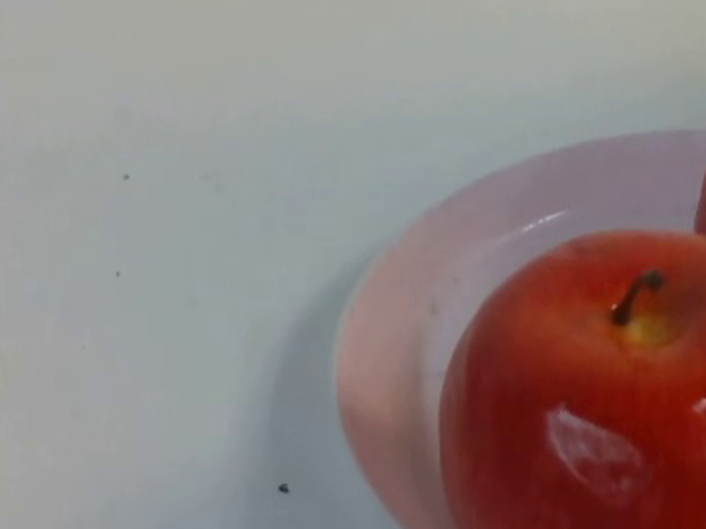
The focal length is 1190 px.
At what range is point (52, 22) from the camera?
0.501m

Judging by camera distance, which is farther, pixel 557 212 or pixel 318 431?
pixel 557 212

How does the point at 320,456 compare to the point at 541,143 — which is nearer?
the point at 320,456

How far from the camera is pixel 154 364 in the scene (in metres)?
0.328

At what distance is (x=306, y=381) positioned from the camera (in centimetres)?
31.5

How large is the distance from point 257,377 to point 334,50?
17.9 centimetres

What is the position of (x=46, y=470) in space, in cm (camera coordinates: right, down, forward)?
(-7.7, 5.2, 30.0)

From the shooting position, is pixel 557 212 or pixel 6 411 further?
pixel 557 212

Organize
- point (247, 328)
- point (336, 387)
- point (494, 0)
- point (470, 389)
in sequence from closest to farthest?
point (470, 389), point (336, 387), point (247, 328), point (494, 0)

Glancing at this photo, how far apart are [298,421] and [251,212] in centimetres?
9.7

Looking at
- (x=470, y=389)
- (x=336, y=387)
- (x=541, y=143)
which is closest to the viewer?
(x=470, y=389)

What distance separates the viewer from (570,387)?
20.3 cm

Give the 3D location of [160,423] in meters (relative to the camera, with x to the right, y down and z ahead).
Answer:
(-0.050, 0.041, 0.309)

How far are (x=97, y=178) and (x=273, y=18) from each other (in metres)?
0.118

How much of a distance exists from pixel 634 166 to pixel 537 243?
3.9 cm

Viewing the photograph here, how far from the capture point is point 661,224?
349 mm

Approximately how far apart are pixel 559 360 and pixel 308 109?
23.6cm

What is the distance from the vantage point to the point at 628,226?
1.148 ft

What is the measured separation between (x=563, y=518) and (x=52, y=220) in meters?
0.236

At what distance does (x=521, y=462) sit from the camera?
205 mm

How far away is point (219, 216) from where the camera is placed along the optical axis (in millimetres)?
381

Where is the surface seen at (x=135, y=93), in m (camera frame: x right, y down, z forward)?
(-0.079, -0.062, 0.448)

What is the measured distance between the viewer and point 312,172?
0.395m
